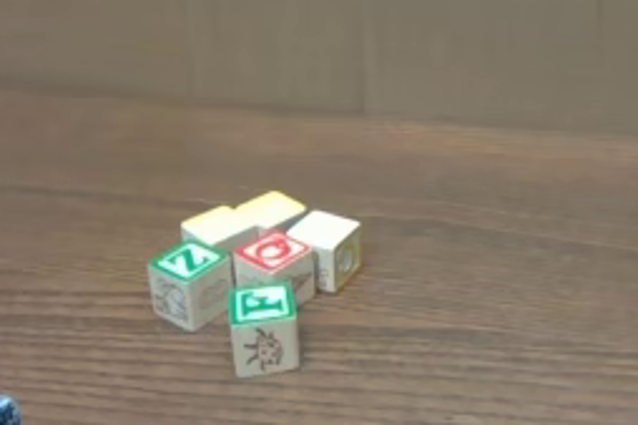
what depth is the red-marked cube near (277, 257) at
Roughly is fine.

~42 cm

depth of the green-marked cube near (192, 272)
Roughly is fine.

~40 cm

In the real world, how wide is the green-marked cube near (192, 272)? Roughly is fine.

~4 cm

